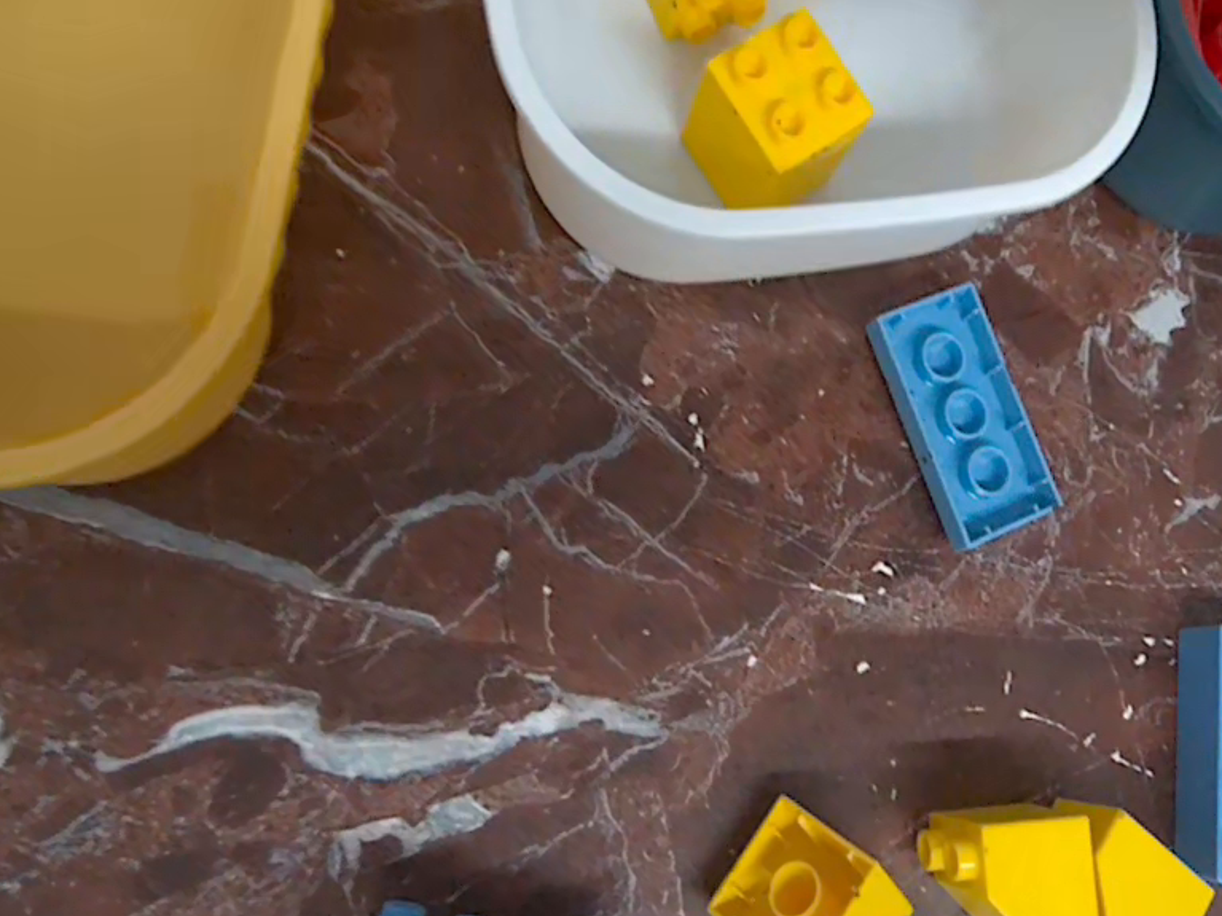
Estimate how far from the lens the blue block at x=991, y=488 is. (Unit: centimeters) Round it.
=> 30
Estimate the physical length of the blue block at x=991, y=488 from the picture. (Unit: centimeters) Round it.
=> 6
